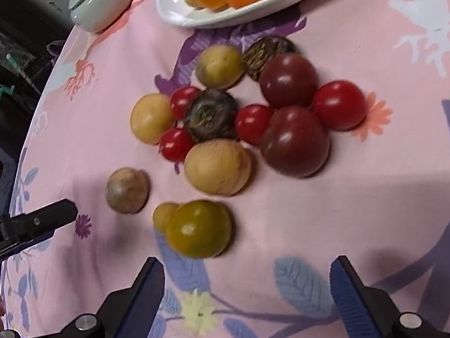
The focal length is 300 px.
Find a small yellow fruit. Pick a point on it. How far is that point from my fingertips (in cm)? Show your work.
Where the fingertips would meet: at (252, 268), depth ≈ 12.9 cm
Small yellow fruit: at (151, 113), depth ≈ 23.6 cm
Ahead = object depth − fingertip depth = 23.6 − 12.9 = 10.7 cm
Right of the fingertips ≈ -8.4 cm
Down from the fingertips ≈ -9.6 cm
Total distance = √(ahead² + right² + down²) = √(10.7² + (-8.4)² + (-9.6)²) = 16.6 cm
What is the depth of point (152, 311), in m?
0.098
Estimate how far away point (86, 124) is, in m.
0.343
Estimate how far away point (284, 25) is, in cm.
22.8
